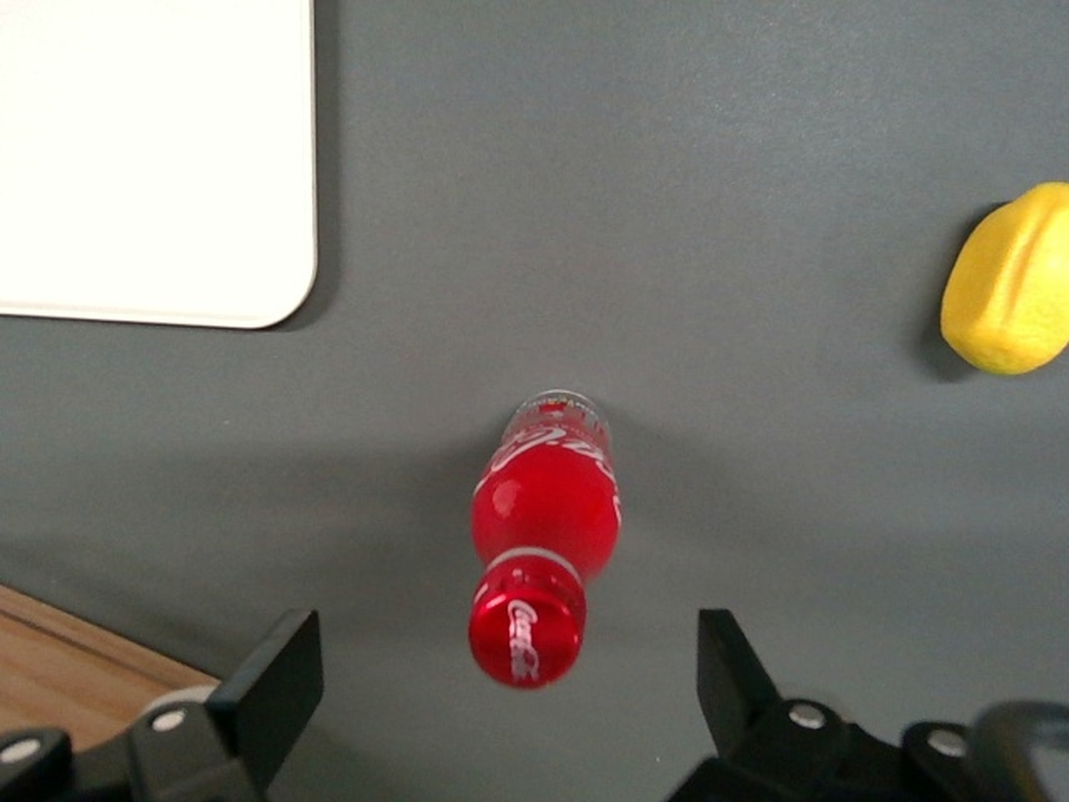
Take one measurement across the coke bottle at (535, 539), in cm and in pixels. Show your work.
Actual size ≈ 4.6 cm
Opposite edges: (474, 538), (617, 542)
Size in the image = √((617 − 474)² + (542 − 538)²) = 143 px
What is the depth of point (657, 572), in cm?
33.7
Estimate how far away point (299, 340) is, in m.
0.321
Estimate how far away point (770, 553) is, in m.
0.333
